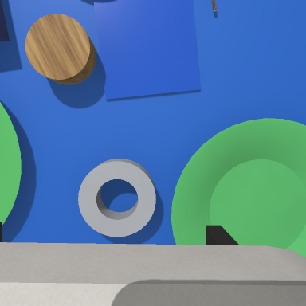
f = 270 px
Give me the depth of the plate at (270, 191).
In camera coordinates, the plate at (270, 191) has a depth of 8.8 inches.
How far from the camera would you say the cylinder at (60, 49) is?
The distance from the camera to the cylinder at (60, 49) is 7.5 inches.
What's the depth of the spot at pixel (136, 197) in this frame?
The estimated depth of the spot at pixel (136, 197) from the camera is 8.9 inches.
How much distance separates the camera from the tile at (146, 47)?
Relative to the camera, the tile at (146, 47) sits at a depth of 8.4 inches.
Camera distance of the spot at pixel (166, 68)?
The estimated depth of the spot at pixel (166, 68) from the camera is 8.5 inches.
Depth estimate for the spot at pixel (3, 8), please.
Along the camera's viewing axis, the spot at pixel (3, 8) is 8.3 inches out.
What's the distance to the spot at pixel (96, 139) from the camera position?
The range from the camera to the spot at pixel (96, 139) is 8.7 inches.
